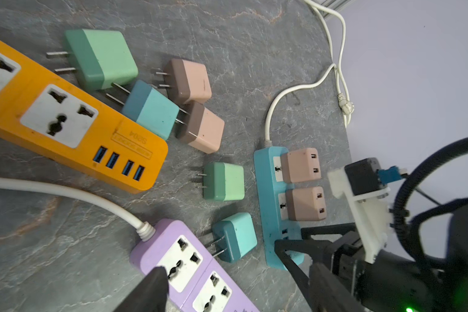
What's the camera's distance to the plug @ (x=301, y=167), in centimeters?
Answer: About 27.5 centimeters
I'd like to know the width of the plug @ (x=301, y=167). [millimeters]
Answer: About 51 millimeters
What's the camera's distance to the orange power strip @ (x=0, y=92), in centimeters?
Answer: About 13.0 centimeters
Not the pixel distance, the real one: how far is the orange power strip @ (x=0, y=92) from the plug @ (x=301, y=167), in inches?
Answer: About 11.1 inches
